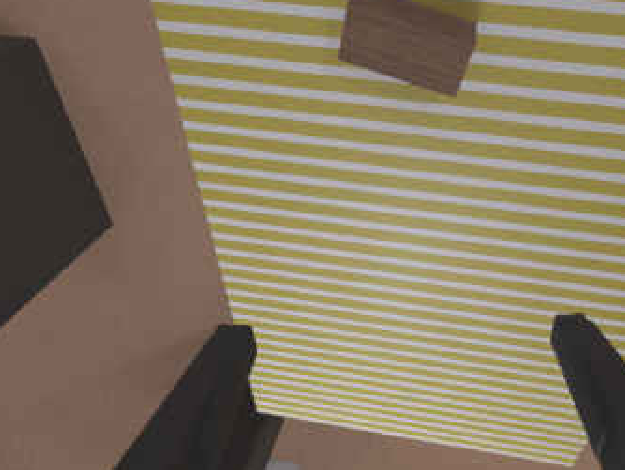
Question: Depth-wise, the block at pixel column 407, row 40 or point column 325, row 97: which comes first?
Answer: The block at pixel column 407, row 40.

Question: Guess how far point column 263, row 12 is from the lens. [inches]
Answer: 16.4 inches.

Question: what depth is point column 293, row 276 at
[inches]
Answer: 25.7 inches.

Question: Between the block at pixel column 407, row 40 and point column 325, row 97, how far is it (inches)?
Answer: 5.5 inches.

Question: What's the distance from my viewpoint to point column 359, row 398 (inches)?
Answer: 32.0 inches.

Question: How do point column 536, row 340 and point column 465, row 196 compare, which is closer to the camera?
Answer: Point column 465, row 196.

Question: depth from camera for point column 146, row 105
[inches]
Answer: 62.5 inches.

